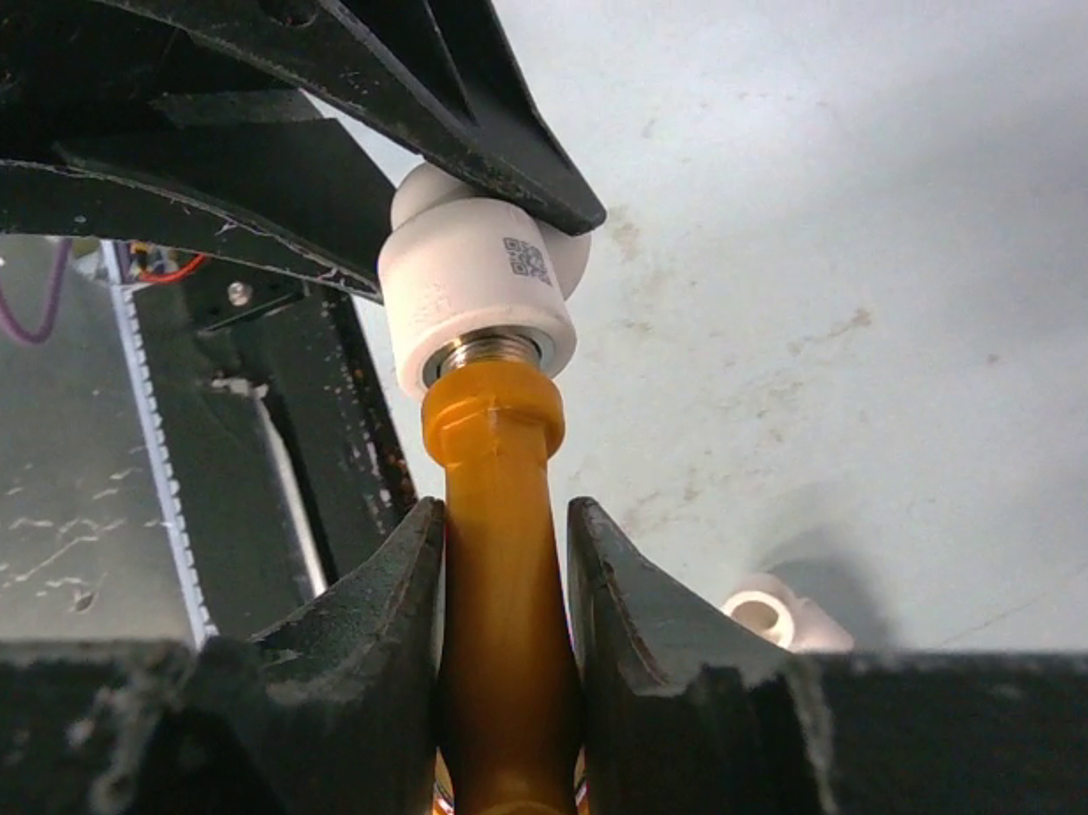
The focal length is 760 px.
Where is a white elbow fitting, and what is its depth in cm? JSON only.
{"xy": [476, 268], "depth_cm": 14.5}
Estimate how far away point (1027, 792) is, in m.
0.030
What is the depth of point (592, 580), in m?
0.104
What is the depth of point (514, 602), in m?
0.110
